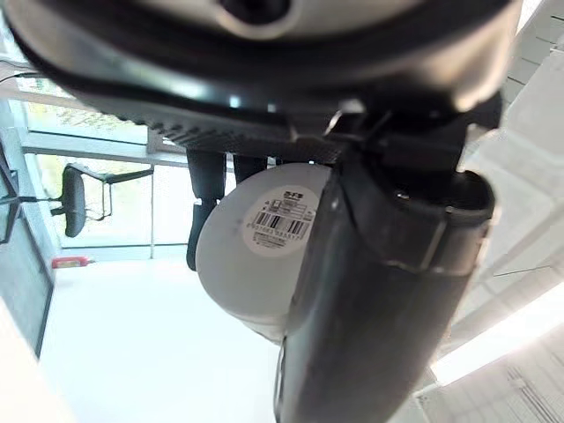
distance camera to the spot at pixel (x=358, y=393) (millimetres): 65
distance camera to the spot at pixel (x=477, y=220) (millimetres): 46
distance camera to the spot at pixel (x=333, y=390) (millimetres): 65
distance camera to the spot at pixel (x=308, y=271) (millimetres): 63
distance camera to the spot at pixel (x=42, y=70) (millimetres): 47
